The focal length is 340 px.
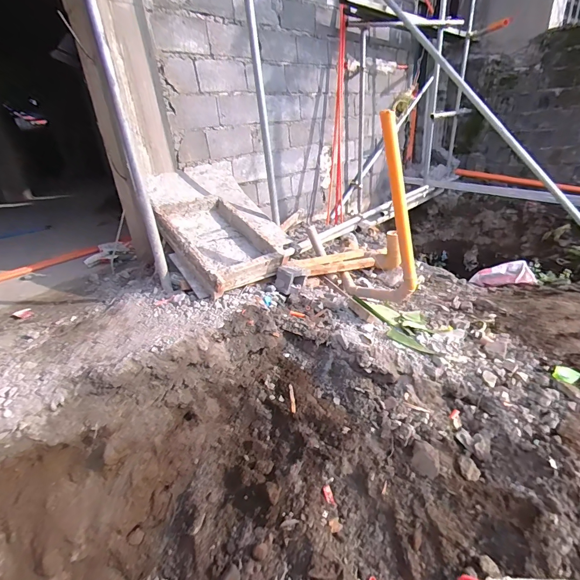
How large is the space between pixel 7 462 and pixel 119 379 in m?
0.371

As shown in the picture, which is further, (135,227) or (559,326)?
(135,227)

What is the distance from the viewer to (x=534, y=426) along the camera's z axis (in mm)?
1351

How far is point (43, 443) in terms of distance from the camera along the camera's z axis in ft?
3.622

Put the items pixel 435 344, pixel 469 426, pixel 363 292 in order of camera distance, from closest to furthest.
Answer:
pixel 469 426 → pixel 435 344 → pixel 363 292

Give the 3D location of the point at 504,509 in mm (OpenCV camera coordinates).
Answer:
(756, 772, 1212)

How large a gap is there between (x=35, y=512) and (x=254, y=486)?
0.703 metres

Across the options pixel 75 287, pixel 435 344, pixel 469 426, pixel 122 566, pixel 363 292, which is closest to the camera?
pixel 122 566

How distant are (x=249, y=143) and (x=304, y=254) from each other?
878 millimetres

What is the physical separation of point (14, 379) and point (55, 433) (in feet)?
0.785

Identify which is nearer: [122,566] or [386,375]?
[122,566]

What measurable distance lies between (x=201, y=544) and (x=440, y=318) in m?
1.568

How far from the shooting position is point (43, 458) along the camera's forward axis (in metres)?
1.113

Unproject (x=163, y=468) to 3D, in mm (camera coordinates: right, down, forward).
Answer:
(-465, 653, 1261)

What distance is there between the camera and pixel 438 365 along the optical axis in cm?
154.3

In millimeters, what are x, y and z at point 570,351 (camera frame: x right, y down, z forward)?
(1296, 283, 1590)

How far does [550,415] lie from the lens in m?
1.360

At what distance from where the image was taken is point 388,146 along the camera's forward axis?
1.408 metres

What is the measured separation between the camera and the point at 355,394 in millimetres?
1490

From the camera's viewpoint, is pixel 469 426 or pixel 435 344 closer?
pixel 469 426

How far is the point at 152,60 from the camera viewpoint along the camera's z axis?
5.838ft

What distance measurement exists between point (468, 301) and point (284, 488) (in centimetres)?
156.7

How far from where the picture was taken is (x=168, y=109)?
1949 mm
